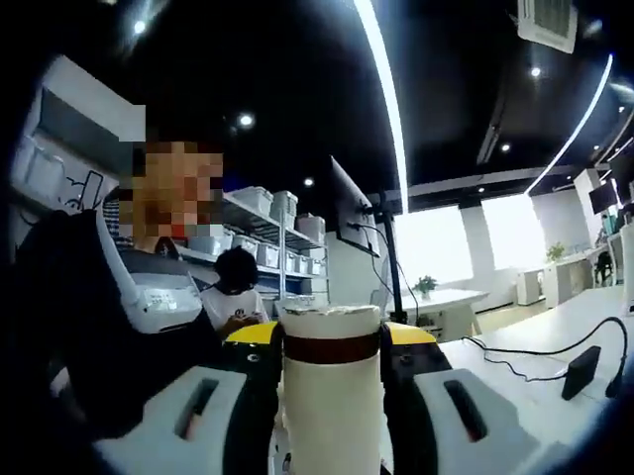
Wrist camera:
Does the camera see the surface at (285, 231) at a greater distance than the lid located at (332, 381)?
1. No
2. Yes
2. Yes
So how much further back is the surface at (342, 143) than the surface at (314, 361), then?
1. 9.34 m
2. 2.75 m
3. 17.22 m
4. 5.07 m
2. 2.75 m
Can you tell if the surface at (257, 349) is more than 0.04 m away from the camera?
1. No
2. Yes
2. Yes
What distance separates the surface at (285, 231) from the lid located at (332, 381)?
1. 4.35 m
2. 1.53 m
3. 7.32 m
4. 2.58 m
4. 2.58 m
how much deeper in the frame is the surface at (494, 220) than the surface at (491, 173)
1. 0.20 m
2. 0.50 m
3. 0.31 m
2. 0.50 m
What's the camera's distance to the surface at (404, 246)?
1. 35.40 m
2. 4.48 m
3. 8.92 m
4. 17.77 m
2. 4.48 m
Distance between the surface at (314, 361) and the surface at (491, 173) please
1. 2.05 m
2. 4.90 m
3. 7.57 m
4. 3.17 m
2. 4.90 m
